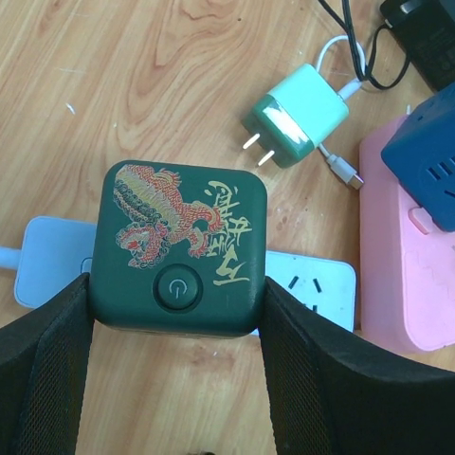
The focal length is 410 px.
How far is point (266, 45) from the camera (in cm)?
25.9
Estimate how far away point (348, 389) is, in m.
0.074
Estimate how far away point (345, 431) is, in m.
0.075
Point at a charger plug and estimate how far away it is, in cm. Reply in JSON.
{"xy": [300, 111], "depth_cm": 22.6}
